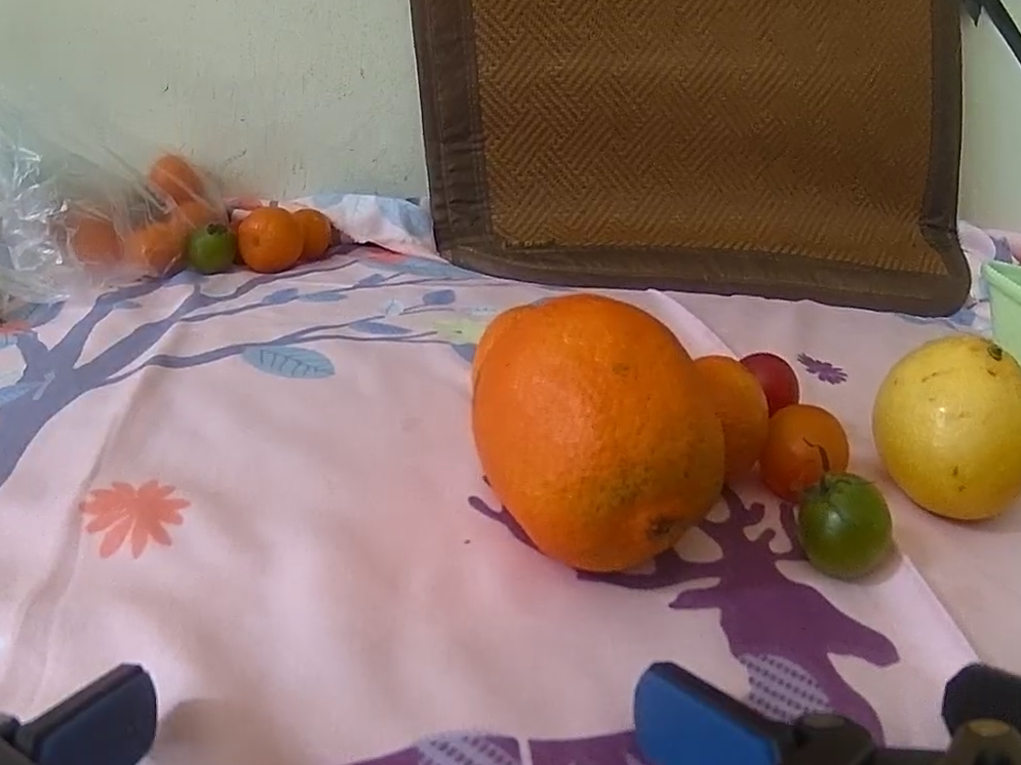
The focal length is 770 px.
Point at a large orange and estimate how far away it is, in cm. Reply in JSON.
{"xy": [594, 425], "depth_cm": 16.2}
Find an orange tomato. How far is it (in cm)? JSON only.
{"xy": [806, 448], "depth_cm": 20.8}
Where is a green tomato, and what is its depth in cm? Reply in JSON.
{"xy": [846, 526], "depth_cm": 18.0}
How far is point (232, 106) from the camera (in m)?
0.440
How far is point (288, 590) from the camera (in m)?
0.190
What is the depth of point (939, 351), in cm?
20.2
